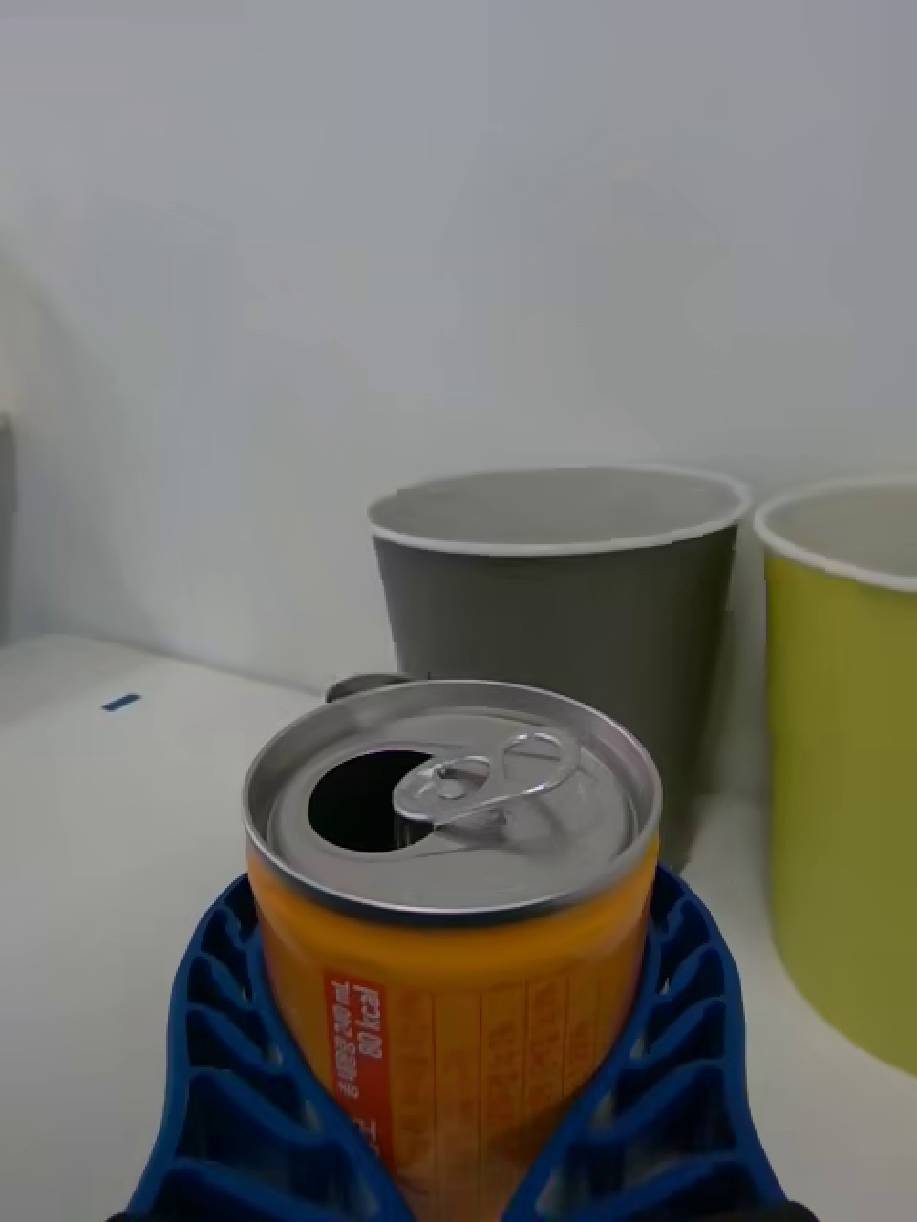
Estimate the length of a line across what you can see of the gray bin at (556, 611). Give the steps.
Actual size ≈ 17.0 cm
Edges: (389, 614), (713, 672)
Size in pixels = √((713 − 389)² + (672 − 614)²) = 329 px
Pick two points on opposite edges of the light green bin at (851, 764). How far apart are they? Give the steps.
Actual size ≈ 26.4 cm
Edges: (835, 484), (835, 1028)
Size in pixels = 1028 − 484 = 544 px
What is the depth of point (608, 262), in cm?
44.4
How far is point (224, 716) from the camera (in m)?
0.68
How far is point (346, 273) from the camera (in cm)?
54.6
